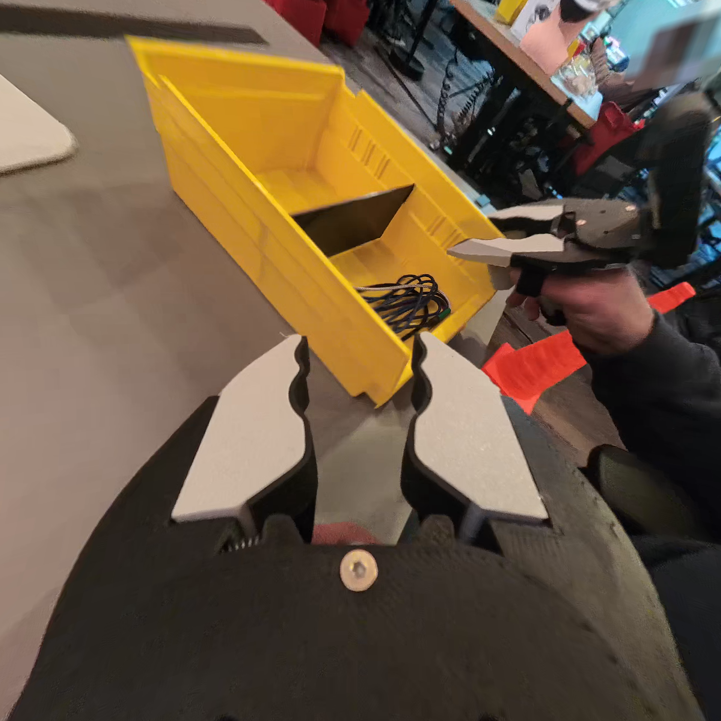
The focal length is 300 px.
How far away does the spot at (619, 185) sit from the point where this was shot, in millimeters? It's about 1996 mm away.
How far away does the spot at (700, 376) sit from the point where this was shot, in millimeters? It's about 273 mm away.
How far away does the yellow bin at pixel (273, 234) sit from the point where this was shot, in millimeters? It's about 209 mm away.
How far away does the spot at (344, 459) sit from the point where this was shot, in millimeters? It's about 241 mm away.
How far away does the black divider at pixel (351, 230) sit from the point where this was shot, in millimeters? It's about 311 mm away.
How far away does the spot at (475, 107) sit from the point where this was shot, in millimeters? It's about 2919 mm away.
